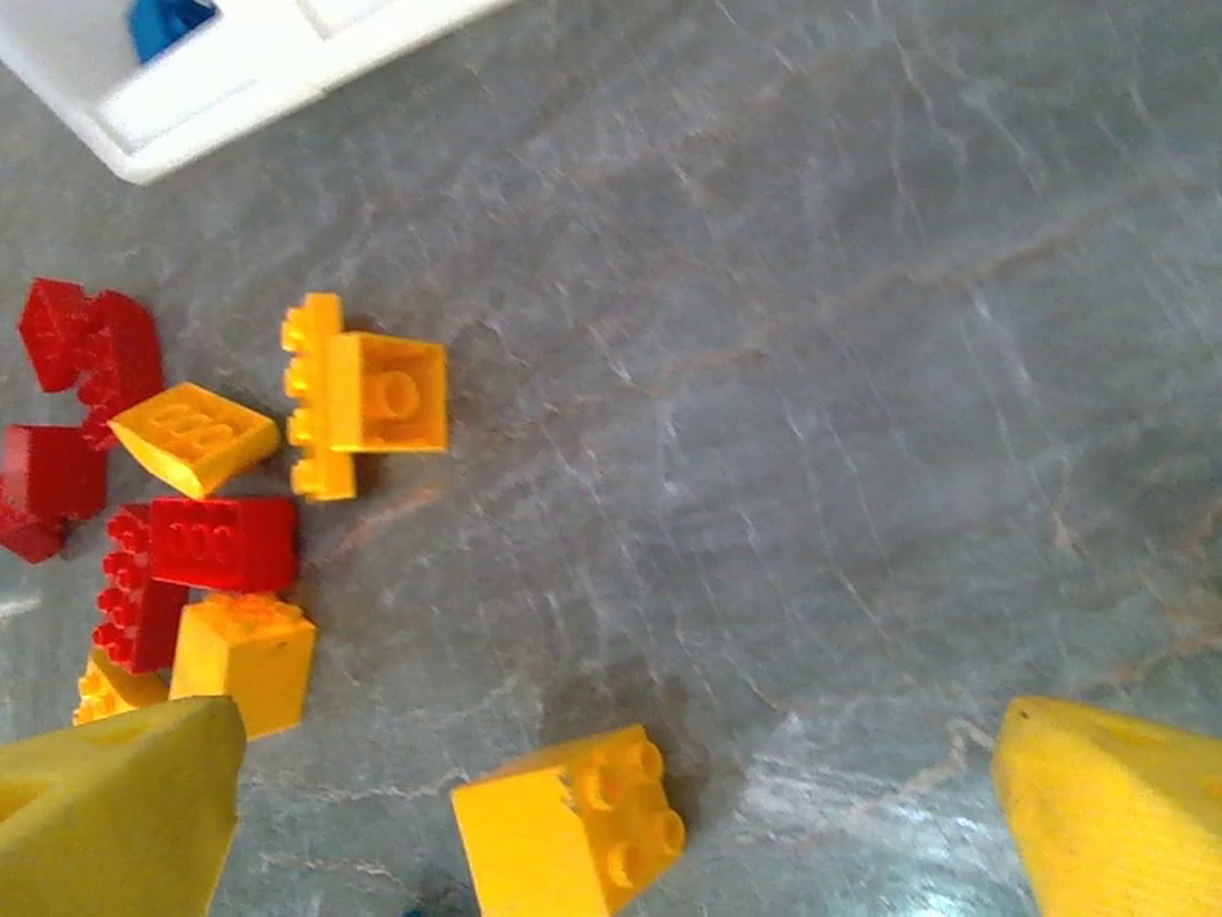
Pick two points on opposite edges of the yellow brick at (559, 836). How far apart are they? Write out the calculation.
Physical size ≈ 4.9 cm
Endpoints: (468, 861), (671, 807)
Apparent size = √((671 − 468)² + (861 − 807)²) = 210 px
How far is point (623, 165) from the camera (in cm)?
18.9
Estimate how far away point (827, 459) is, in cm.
15.9
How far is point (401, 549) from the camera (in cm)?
23.6
